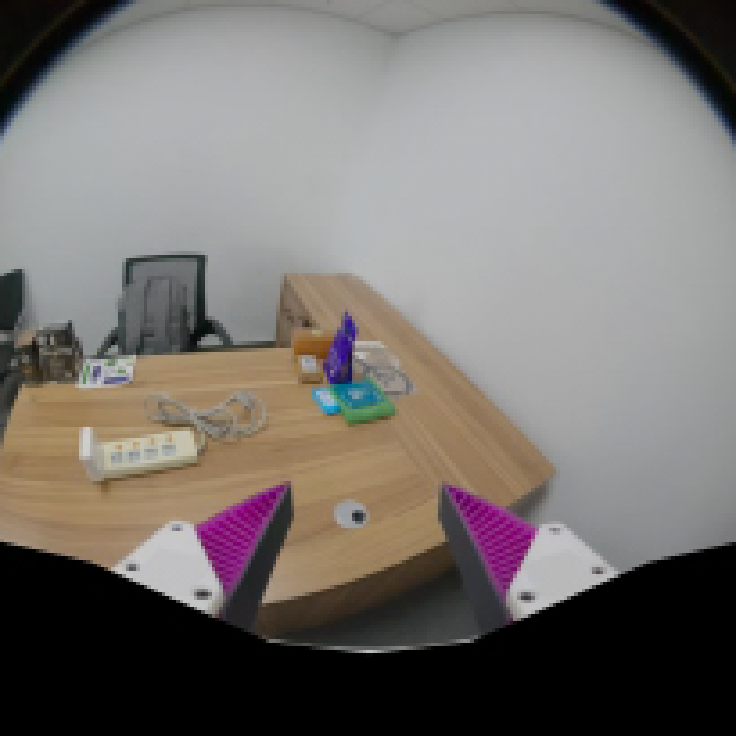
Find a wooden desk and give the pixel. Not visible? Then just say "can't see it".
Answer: <328, 472>
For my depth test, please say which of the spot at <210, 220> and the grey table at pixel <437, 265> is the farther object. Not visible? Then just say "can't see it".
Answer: can't see it
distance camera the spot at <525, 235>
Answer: About 89.8 cm.
